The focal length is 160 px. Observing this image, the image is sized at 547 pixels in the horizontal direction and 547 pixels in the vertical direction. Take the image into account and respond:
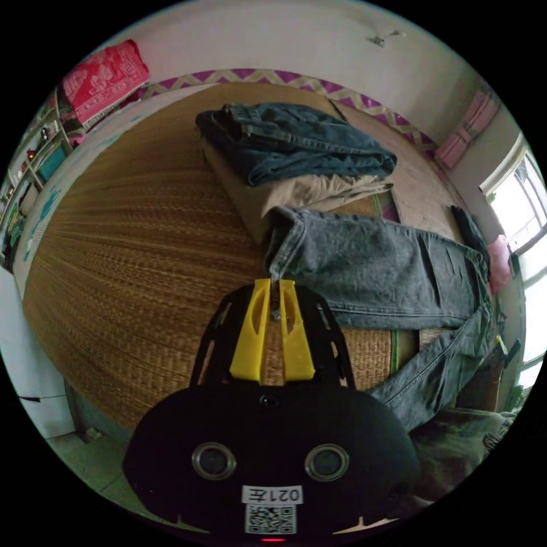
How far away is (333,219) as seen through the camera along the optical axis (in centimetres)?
26.6

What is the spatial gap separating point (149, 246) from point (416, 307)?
52.1cm

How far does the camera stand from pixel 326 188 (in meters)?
0.25

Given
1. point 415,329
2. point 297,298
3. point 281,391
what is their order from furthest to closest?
point 415,329
point 297,298
point 281,391

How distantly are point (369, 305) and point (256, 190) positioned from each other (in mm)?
248

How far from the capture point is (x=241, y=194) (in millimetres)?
220

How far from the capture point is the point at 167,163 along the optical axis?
0.919ft

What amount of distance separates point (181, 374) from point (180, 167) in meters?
0.41

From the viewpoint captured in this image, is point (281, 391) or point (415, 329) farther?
point (415, 329)

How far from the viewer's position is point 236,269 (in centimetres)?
22.9

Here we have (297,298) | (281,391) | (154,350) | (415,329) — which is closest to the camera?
(281,391)

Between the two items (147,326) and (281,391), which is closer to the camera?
(281,391)

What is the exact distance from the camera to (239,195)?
0.23m

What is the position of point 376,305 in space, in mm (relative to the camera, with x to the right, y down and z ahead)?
(166, 45, 237)

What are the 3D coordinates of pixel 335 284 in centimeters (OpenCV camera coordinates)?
(8.7, 0.9, 23.3)

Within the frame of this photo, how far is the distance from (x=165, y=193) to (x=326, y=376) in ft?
1.24

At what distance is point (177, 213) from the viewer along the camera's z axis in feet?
0.80

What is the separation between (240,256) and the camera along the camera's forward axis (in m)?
0.24

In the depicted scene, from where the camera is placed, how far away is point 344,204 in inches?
11.85

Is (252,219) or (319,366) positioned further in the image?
(252,219)

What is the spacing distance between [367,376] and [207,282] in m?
0.28

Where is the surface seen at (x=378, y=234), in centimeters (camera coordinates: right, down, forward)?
(20.7, -8.9, 28.5)

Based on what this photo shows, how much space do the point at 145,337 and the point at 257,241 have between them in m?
0.22
